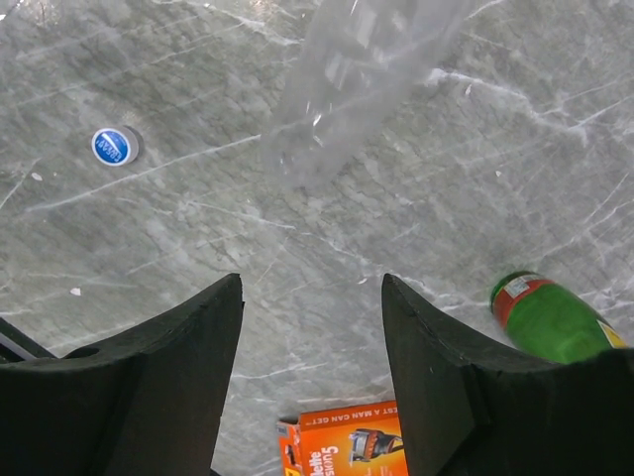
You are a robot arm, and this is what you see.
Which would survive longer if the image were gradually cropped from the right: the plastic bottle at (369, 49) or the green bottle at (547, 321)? the plastic bottle
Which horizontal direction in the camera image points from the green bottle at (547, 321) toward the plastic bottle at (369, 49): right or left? left
